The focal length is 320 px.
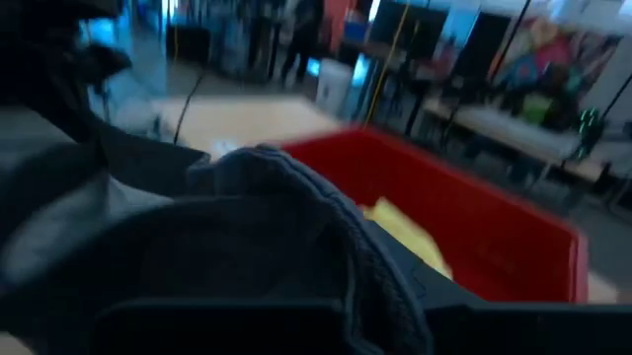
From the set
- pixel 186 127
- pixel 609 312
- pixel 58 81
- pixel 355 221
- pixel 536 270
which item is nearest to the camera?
pixel 609 312

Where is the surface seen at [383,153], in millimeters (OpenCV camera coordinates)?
(161, -62, 775)

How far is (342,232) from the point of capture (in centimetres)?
9.4

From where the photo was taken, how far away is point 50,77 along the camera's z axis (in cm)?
27.6

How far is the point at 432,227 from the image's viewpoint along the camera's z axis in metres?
0.748

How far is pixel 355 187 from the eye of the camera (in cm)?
83.4

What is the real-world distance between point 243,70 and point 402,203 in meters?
4.154

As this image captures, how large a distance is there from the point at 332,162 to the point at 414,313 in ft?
2.358

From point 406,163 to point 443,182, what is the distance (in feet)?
0.309

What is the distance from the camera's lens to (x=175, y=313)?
35 millimetres

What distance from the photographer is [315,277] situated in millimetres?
67

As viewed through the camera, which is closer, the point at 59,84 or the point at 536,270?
the point at 59,84

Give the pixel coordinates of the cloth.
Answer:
[267, 237]

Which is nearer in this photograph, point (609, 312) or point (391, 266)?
point (609, 312)

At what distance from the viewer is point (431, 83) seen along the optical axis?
9.138ft

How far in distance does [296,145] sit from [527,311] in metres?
0.670

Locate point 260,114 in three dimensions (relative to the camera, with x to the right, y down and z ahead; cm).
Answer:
(-26.7, -30.1, 150.9)

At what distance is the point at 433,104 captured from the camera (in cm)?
263.4
